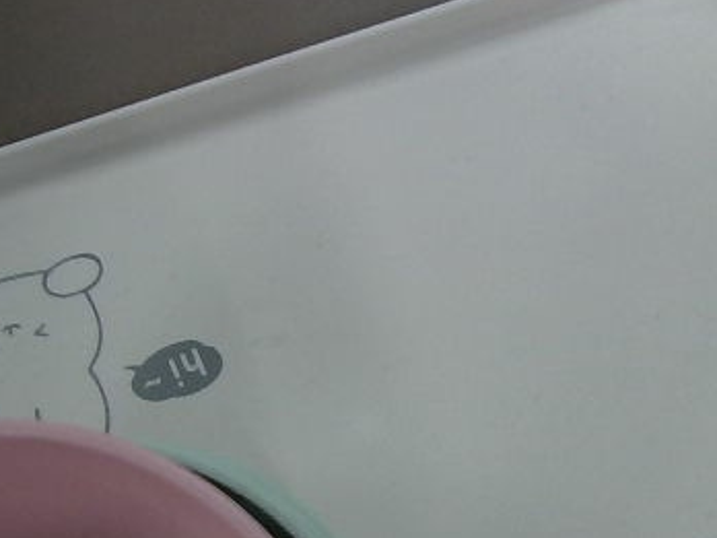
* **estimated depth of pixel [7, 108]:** 302 millimetres
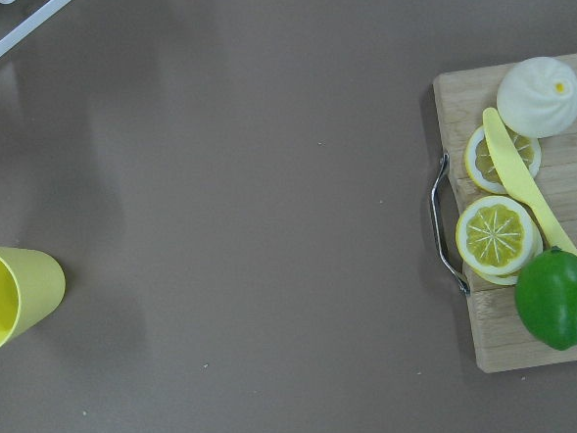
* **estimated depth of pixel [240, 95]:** 377 millimetres
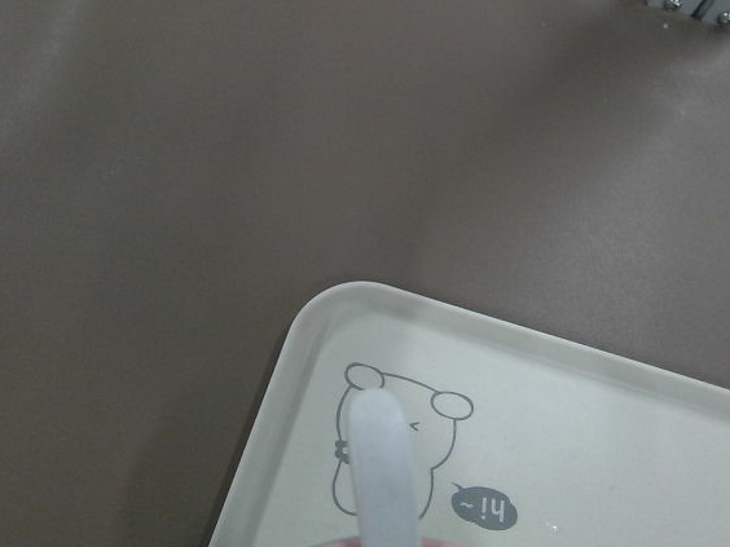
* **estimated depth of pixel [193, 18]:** 349 millimetres
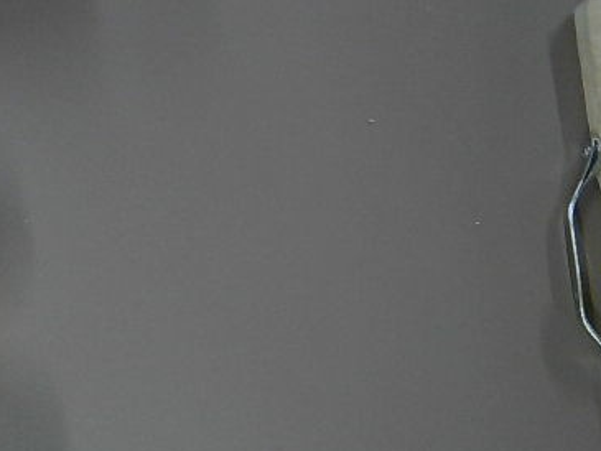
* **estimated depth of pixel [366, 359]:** 364 millimetres
